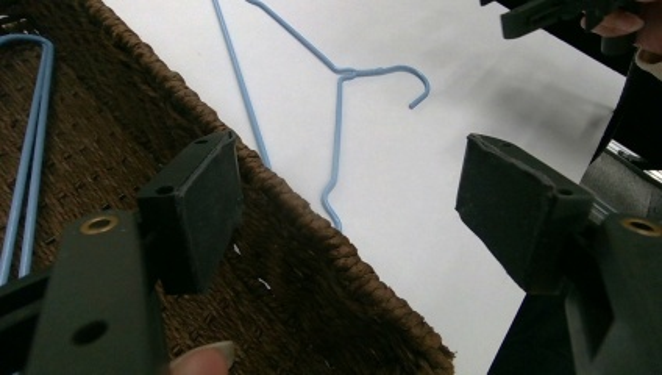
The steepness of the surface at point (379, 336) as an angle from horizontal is 88 degrees.
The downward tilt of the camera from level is 56 degrees.
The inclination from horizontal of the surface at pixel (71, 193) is 0 degrees.
